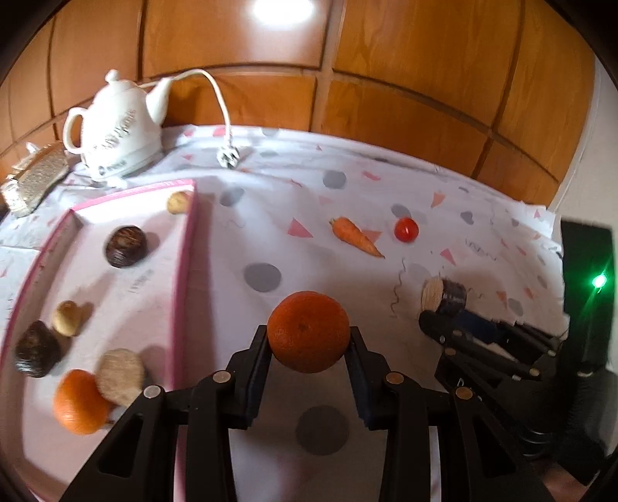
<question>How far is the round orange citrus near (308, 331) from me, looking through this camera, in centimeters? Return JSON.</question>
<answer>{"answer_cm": 9.5}</answer>
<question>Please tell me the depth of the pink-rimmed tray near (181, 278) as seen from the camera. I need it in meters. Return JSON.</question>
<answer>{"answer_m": 0.147}</answer>
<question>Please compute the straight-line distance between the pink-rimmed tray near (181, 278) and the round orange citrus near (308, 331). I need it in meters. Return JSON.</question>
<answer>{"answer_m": 0.103}</answer>
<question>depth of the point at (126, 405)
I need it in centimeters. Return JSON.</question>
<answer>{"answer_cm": 8.1}</answer>
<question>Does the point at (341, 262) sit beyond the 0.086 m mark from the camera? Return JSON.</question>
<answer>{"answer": true}</answer>
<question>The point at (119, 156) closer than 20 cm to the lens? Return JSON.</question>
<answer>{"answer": false}</answer>
